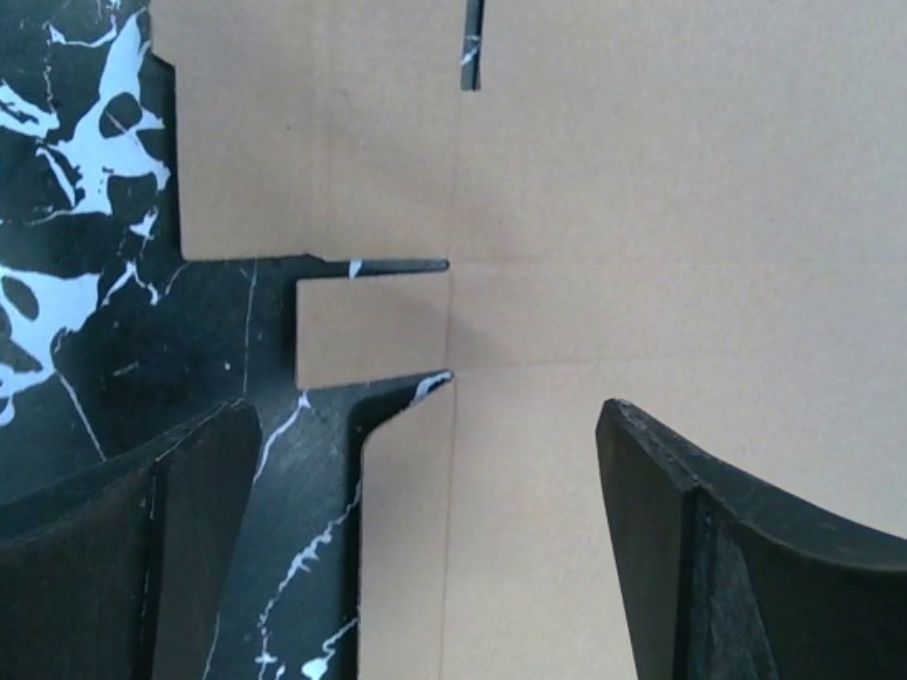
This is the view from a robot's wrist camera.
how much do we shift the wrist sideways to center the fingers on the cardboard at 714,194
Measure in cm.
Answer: 8.0 to the right
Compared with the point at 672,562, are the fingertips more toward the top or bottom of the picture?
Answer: top
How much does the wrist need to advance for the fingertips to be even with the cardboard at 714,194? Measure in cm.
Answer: 7.6
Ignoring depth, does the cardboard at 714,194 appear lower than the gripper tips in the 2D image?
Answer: no
